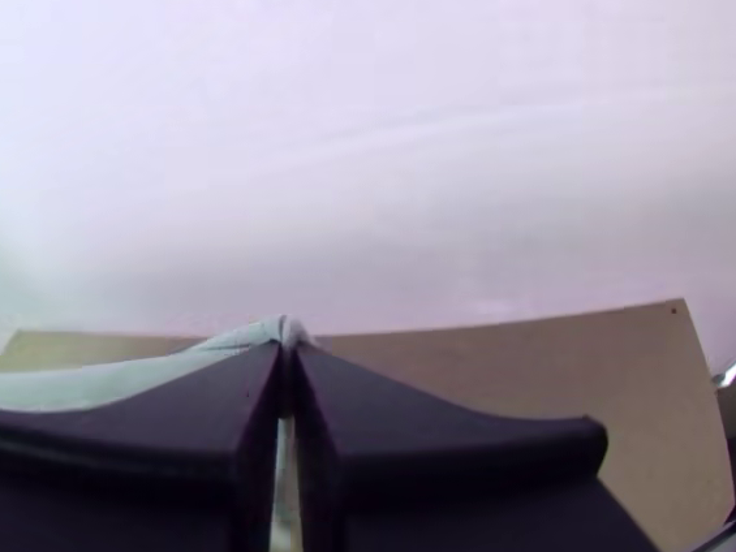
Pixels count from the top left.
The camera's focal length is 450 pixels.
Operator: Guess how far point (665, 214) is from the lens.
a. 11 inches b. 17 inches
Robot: b.
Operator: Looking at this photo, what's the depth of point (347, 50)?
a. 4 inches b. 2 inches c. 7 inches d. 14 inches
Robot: d.
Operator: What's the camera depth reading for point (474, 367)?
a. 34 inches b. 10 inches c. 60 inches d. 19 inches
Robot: d.
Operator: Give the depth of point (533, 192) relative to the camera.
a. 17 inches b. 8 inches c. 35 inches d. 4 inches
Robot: a.
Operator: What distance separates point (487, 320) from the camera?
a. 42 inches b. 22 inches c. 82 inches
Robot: b.
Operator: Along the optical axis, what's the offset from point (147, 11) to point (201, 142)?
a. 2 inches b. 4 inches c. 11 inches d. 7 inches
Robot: b.
